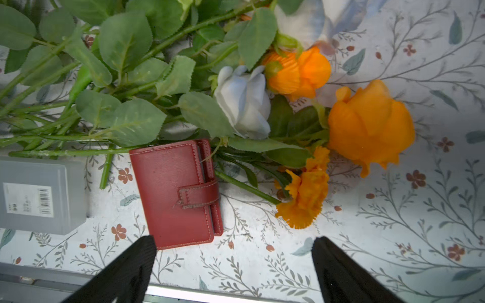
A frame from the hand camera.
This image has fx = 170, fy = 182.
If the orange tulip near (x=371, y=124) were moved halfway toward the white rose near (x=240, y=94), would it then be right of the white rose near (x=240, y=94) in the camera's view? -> Yes
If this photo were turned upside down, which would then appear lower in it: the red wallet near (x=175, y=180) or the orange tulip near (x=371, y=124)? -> The orange tulip
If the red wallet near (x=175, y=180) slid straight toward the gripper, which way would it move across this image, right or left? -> Right
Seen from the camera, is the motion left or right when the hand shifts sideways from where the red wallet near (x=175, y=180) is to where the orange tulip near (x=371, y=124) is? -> Right
